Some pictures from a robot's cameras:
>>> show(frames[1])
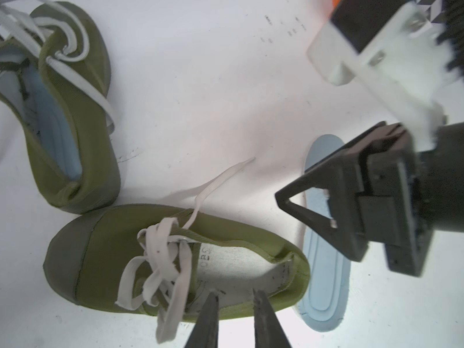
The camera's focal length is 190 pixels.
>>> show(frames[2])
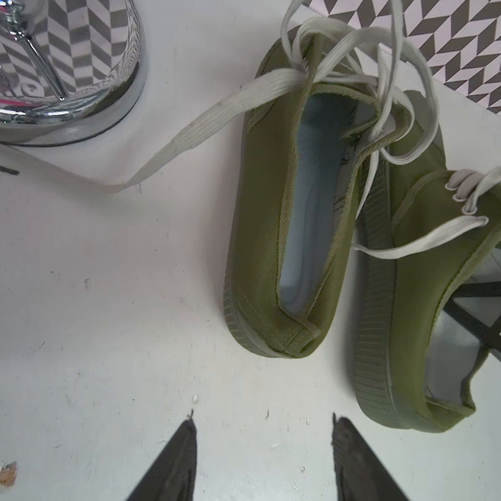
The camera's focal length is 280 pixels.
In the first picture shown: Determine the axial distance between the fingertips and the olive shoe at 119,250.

About 8.6 cm

